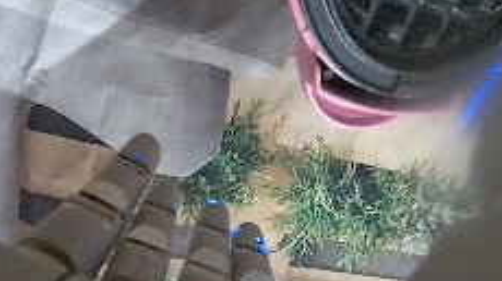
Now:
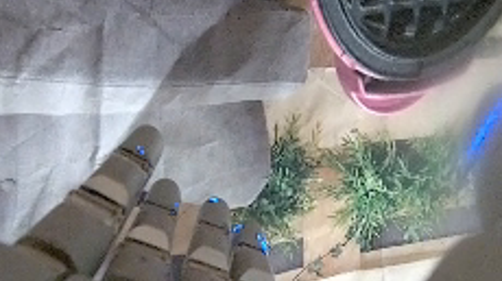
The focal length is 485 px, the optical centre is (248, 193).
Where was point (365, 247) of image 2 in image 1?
[295, 261]
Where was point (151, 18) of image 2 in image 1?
out of view
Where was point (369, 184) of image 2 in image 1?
[318, 198]
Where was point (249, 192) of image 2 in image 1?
[189, 164]
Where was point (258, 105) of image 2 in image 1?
[224, 75]
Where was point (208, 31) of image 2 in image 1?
out of view
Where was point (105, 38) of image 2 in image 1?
out of view
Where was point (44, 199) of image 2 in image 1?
out of view
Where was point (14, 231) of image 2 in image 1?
out of view
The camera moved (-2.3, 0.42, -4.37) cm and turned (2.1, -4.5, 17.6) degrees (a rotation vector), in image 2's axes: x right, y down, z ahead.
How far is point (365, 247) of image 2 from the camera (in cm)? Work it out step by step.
In image 1: (295, 261)
Lens distortion: small, but non-square pixels can throw off triangulation
Estimated depth ≈ 53.9 cm
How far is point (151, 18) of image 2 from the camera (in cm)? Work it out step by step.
In image 1: out of view, so can't triangulate
Estimated depth ≈ 46.4 cm
